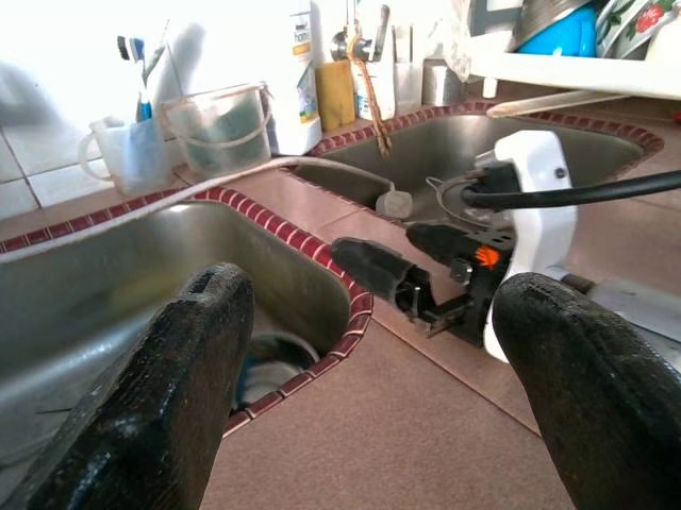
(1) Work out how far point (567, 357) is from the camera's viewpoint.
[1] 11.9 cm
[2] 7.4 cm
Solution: 2
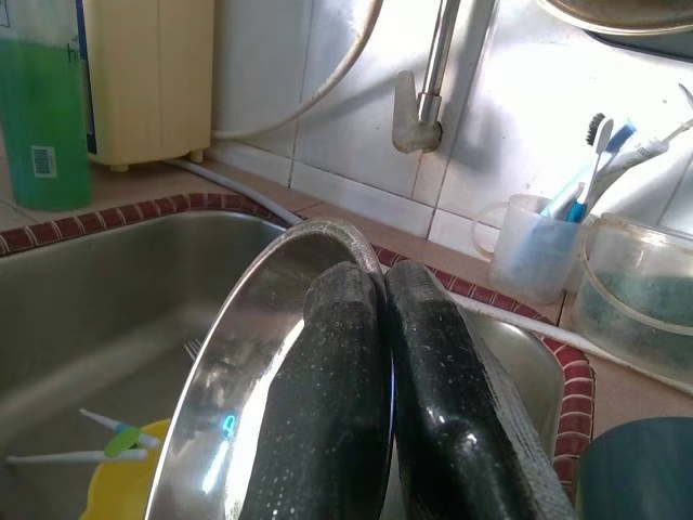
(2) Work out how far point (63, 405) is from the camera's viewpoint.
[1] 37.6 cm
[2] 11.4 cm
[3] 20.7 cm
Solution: 1
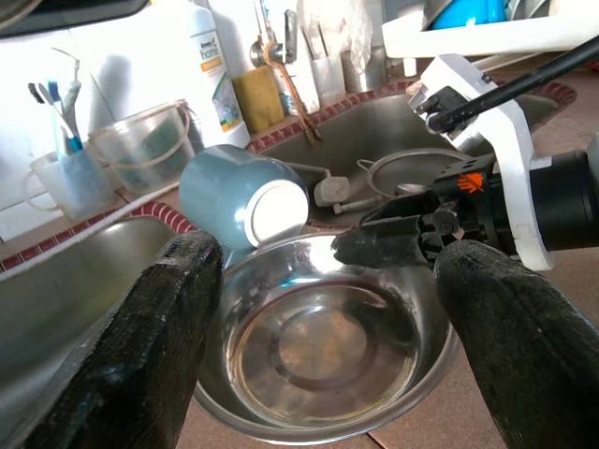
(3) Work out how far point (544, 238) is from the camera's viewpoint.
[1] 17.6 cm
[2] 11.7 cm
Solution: 1
